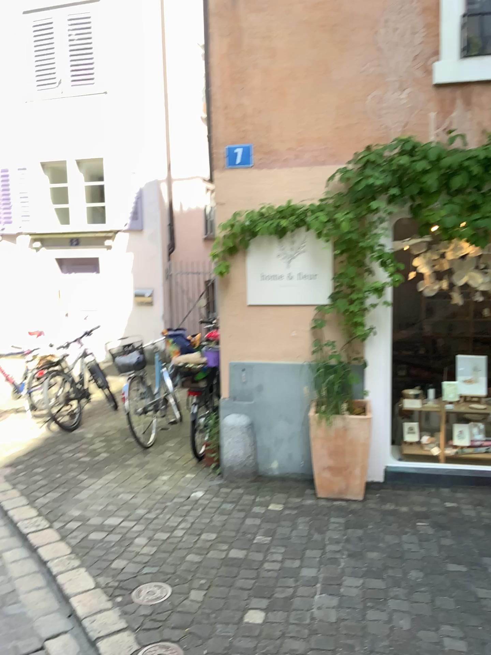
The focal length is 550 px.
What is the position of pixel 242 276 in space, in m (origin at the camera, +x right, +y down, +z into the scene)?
(-0.03, -0.37, 4.14)

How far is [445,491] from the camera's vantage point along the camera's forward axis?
392 centimetres

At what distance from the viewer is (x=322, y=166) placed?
3930 millimetres

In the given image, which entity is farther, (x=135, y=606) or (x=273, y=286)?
(x=273, y=286)

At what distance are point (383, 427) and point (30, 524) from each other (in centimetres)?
257

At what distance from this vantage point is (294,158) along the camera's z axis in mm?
3961

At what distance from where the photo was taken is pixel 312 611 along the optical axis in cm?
244

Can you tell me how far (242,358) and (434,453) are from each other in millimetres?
1739

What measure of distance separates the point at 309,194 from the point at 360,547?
7.85 ft

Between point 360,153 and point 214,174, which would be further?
point 214,174

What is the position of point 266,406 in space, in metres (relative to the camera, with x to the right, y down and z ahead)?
(0.15, 0.63, 4.25)

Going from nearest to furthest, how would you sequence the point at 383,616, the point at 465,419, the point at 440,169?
1. the point at 383,616
2. the point at 440,169
3. the point at 465,419

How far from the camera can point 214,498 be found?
3.85 m

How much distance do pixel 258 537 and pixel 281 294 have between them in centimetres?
174

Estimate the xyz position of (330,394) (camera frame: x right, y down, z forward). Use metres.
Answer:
(0.57, 0.47, 3.72)

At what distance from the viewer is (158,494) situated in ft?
13.0

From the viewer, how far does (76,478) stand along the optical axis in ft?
14.0

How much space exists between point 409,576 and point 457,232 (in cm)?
224

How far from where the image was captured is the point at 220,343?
170 inches

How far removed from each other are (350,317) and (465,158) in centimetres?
130

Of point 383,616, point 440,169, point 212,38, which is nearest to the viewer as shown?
point 383,616

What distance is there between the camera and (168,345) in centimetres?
462

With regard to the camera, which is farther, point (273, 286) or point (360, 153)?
point (273, 286)
